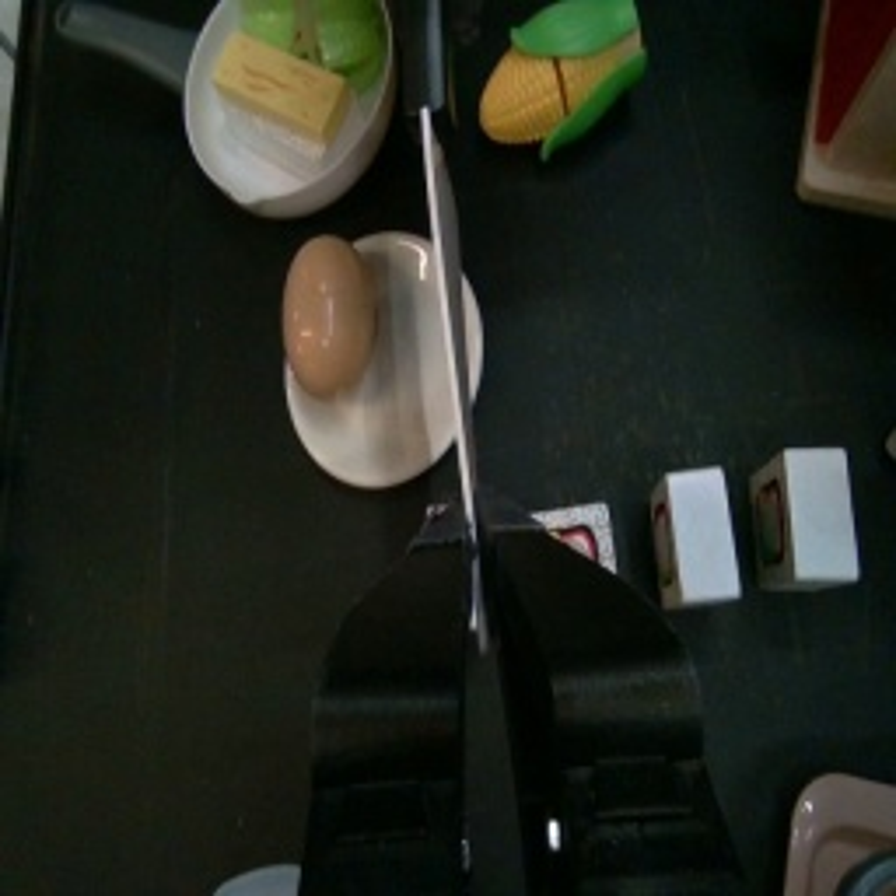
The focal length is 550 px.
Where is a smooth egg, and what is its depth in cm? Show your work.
Position in the image: (327, 295)
Endpoints: (285, 316), (376, 316)
Apparent size = 376 − 285 = 91 px
Actual size ≈ 4.5 cm
Distance from the camera = focal length × actual size / apparent size = 550 × 4.5 / 91 = 27.2 cm
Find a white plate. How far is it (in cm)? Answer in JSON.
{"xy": [397, 421], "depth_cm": 28.9}
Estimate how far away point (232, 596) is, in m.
0.289
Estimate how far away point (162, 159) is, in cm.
37.1
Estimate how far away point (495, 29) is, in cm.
34.1
